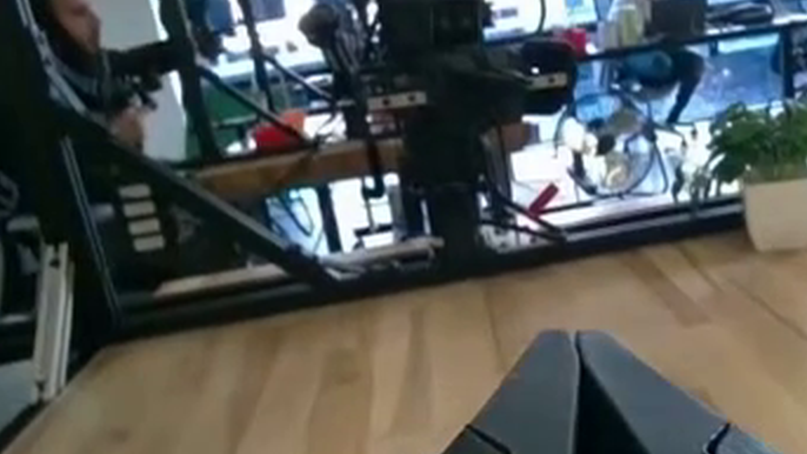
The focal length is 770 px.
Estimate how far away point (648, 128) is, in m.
4.460
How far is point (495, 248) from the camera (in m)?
0.789
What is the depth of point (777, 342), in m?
0.544
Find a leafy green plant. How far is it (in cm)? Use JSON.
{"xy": [768, 142], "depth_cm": 67.6}
